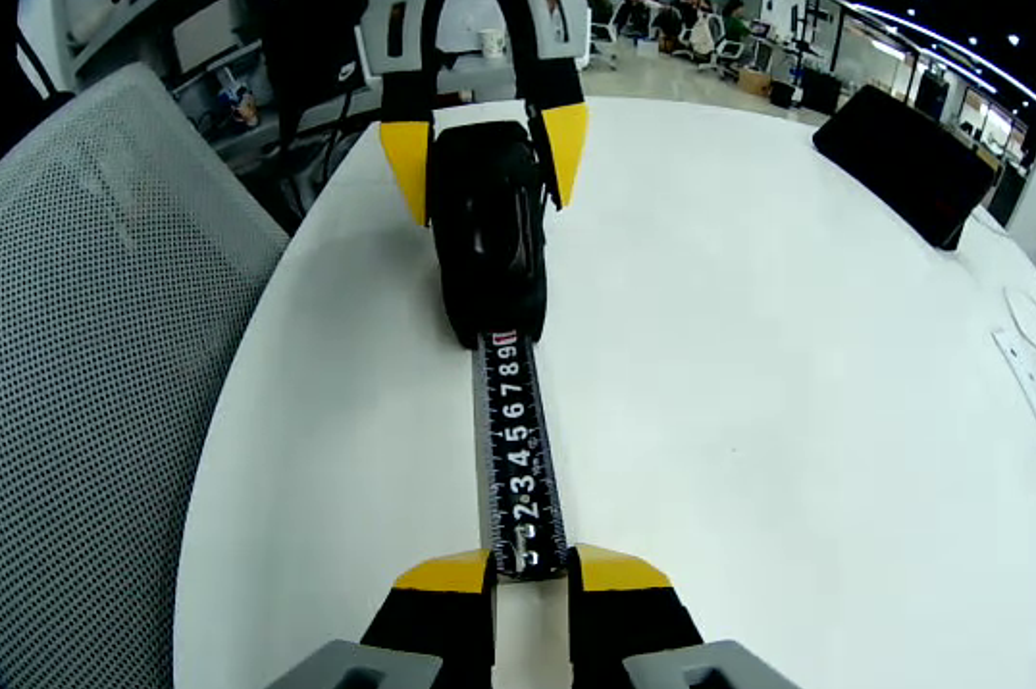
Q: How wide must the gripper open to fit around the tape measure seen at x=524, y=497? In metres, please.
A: Roughly 0.023 m.
